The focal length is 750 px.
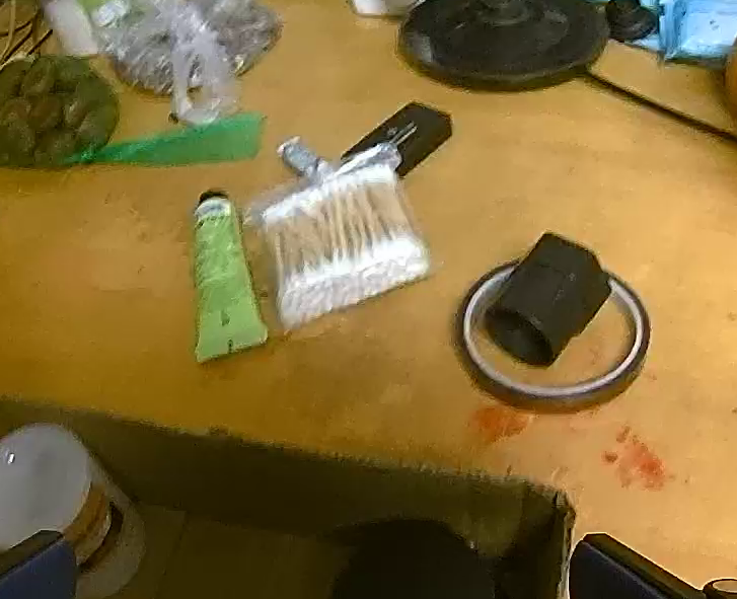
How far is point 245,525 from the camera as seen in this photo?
0.972 ft

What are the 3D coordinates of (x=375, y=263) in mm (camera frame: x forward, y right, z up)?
(363, 3, 17)

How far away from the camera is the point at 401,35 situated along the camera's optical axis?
52.8cm

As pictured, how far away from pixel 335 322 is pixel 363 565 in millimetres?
154

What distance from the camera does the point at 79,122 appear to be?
1.646 feet

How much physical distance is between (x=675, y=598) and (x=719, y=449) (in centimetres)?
23.2

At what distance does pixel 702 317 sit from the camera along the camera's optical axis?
13.43 inches

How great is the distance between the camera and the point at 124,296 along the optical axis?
0.413 meters

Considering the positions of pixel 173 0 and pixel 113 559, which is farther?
pixel 173 0

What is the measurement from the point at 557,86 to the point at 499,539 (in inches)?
13.13

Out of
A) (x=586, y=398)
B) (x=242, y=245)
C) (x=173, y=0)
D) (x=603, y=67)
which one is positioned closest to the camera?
(x=586, y=398)

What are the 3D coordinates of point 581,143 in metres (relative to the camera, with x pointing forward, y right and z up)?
(0.439, 0.128, 0.095)

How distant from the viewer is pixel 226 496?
0.281 metres

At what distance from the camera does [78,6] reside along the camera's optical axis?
59.6cm

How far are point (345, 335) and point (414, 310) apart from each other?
3.6 cm

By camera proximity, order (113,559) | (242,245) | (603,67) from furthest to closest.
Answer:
(603,67) → (242,245) → (113,559)

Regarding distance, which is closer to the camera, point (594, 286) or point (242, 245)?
point (594, 286)

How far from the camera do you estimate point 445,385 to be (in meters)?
0.340

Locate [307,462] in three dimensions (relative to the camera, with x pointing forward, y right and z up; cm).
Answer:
(24.7, -2.0, -5.4)

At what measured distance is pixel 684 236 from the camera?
1.238ft

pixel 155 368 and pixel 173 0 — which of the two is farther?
pixel 173 0

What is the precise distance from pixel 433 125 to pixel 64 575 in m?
0.380

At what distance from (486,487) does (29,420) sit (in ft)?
0.587
